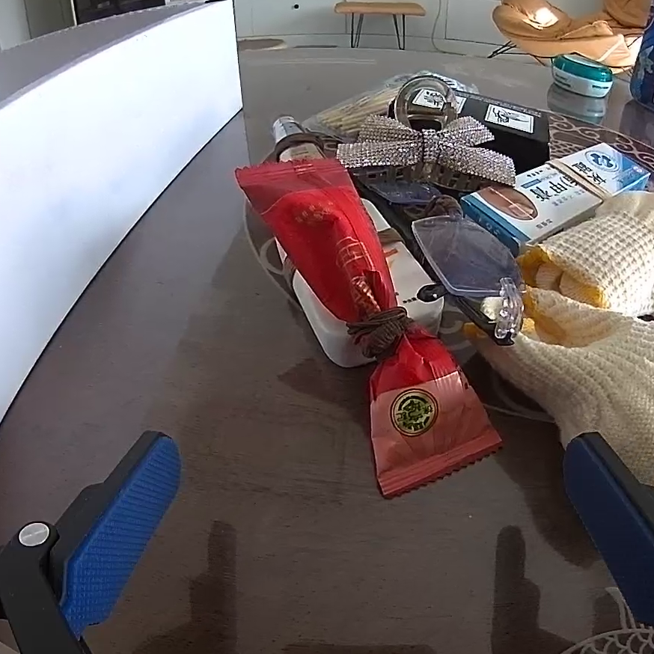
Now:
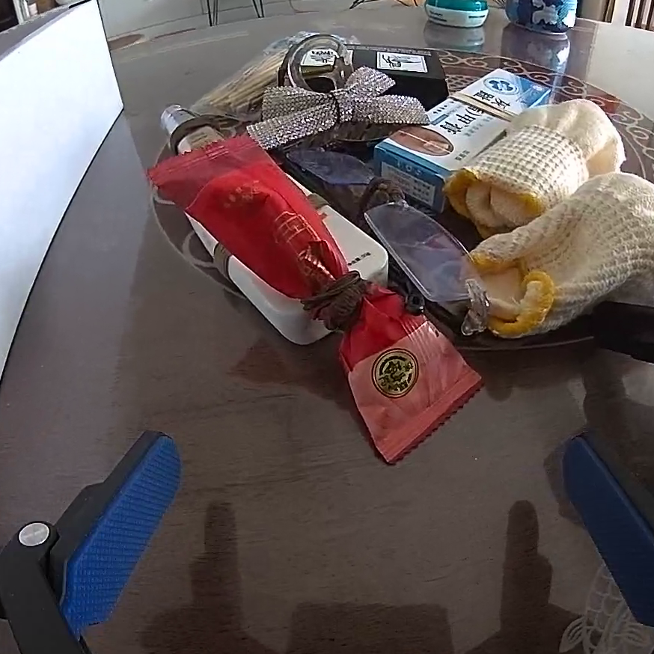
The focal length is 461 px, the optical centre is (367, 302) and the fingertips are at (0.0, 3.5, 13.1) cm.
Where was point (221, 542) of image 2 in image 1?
[223, 554]
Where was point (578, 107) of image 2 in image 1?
out of view
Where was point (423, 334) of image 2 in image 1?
[451, 382]
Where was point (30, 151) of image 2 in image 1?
[141, 127]
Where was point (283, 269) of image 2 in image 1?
[337, 291]
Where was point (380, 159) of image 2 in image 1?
[464, 211]
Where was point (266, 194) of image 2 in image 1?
[335, 216]
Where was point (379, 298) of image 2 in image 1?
[418, 339]
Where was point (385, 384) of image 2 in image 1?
[401, 421]
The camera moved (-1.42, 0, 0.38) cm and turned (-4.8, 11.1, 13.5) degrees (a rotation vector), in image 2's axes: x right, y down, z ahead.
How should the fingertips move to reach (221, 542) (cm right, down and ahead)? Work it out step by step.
Same point in image 1: (223, 554)
Lens distortion: too large to triangulate
Estimated depth ≈ 11.6 cm
Right of the camera ≈ -4.2 cm
Down from the camera ≈ 6.9 cm
Offset = (right, down, depth) - fingertips = (-4.2, 6.9, 11.6) - (0.0, 3.5, 13.1) = (-4.2, 3.4, -1.5) cm
If I closed now, would that point be between the fingertips? no
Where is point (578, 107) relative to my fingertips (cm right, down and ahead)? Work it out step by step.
Same point in image 1: out of view, so can't triangulate
Estimated depth ≈ 20.5 cm
Right of the camera ≈ 10.9 cm
Down from the camera ≈ -10.1 cm
Offset = (right, down, depth) - fingertips = (10.9, -10.1, 20.5) - (0.0, 3.5, 13.1) = (10.9, -13.6, 7.4) cm
If I closed now, would that point be between the fingertips? no
